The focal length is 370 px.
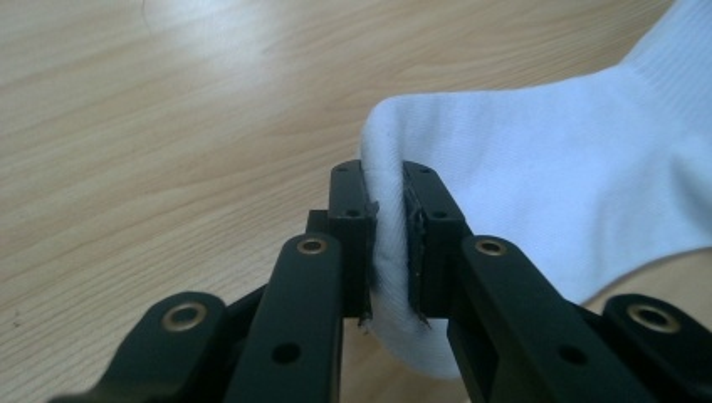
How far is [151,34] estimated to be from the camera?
0.684ft

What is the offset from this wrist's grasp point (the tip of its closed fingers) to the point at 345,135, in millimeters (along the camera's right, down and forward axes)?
(-15, -35, 68)

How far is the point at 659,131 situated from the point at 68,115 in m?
0.29

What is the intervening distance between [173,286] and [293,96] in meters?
0.11

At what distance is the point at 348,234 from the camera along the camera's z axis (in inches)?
3.25

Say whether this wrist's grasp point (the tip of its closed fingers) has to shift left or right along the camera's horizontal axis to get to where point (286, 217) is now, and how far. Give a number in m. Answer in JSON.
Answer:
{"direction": "left", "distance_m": 0.040}

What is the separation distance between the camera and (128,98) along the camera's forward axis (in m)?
0.18

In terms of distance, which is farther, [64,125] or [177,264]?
[64,125]

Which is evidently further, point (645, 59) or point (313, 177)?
point (645, 59)

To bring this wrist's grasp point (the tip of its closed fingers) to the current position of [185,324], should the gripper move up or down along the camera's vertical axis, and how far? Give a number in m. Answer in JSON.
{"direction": "down", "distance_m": 0.018}

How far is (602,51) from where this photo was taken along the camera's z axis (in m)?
0.22

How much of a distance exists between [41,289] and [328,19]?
19.6 centimetres

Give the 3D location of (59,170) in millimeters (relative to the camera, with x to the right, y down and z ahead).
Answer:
(-134, -14, 163)

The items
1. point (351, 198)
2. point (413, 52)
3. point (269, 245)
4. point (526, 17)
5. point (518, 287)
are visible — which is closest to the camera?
point (518, 287)

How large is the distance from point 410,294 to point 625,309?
0.04 meters

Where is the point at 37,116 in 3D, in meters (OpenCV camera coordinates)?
(-0.156, -0.042, 0.177)

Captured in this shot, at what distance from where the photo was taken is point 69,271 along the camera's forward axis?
14.2 centimetres

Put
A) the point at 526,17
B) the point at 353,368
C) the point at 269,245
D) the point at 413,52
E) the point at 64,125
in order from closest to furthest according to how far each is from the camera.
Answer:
the point at 353,368 → the point at 269,245 → the point at 64,125 → the point at 413,52 → the point at 526,17

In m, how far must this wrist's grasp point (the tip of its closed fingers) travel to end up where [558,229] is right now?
0.07

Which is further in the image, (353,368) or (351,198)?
(353,368)

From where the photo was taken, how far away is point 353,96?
192 millimetres

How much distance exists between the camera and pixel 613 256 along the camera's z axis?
5.73 inches

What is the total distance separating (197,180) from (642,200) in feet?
0.65

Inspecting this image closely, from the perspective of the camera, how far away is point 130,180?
0.16m

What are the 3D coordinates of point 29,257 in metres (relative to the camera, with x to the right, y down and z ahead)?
(-0.130, 0.022, 0.144)

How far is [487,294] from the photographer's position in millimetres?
62

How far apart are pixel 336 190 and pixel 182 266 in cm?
8.7
